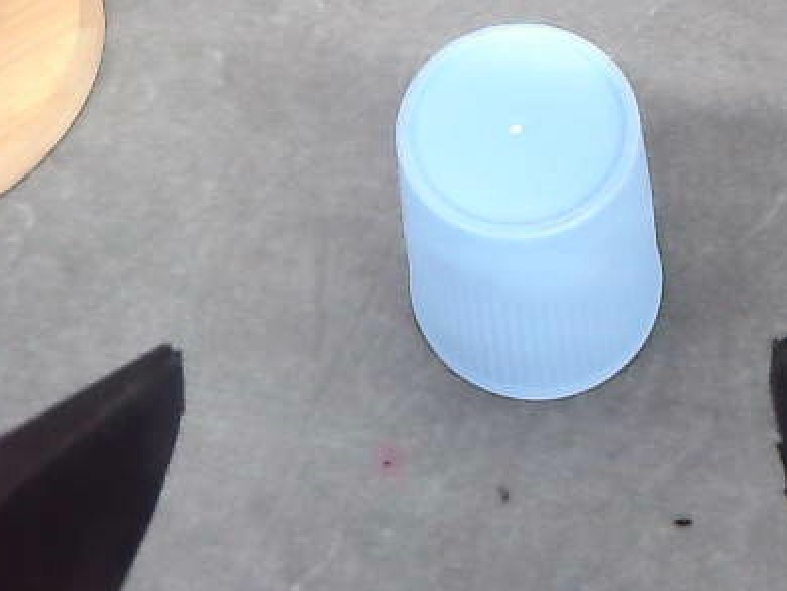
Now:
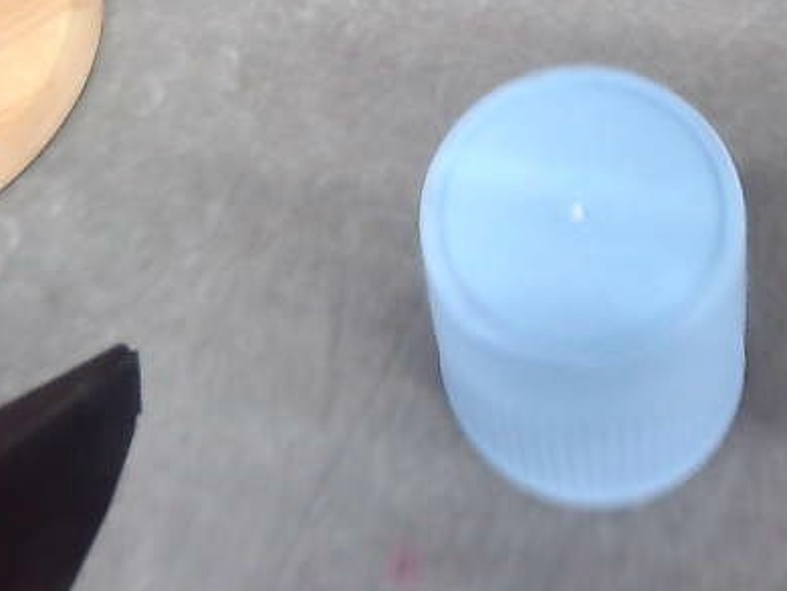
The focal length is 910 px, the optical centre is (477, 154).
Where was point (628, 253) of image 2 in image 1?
[554, 155]
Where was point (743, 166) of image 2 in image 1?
[656, 126]
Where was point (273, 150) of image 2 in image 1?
[257, 134]
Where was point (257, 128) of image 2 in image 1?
[242, 116]
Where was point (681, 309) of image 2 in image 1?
[594, 193]
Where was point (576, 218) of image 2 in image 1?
[515, 132]
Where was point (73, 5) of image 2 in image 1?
[80, 22]
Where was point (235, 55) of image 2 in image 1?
[219, 56]
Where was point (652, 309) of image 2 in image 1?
[573, 194]
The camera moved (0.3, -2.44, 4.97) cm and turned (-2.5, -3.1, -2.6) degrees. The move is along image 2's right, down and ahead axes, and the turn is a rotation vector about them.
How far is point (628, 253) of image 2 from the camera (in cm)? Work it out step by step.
Match in image 1: (554, 155)
Lens distortion: small
Without the rotation = (554, 155) rotated by (2.5, 3.1, 2.6) degrees = (605, 120)
Parallax in y = 120 - 253 = -133 px
Pixels from centre = 120 - 154 = -34 px
Depth = (focal length · move down - pixels from centre · move ahead) / parallax = (910 · (-2.44) - (-34) · 4.97) / (-133) = (-2220.4 - (-168.98)) / (-133) = -2051.42 / (-133) = 15.4 cm
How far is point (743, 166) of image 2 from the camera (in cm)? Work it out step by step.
Match in image 1: (656, 126)
Lens distortion: small
Without the rotation = (656, 126) rotated by (2.5, 3.1, 2.6) degrees = (710, 95)
Parallax in y = 95 - 166 = -71 px
Pixels from centre = 95 - 154 = -59 px
Depth = (focal length · move down - pixels from centre · move ahead) / parallax = (910 · (-2.44) - (-59) · 4.97) / (-71) = (-2220.4 - (-293.23)) / (-71) = -1927.17 / (-71) = 27.1 cm
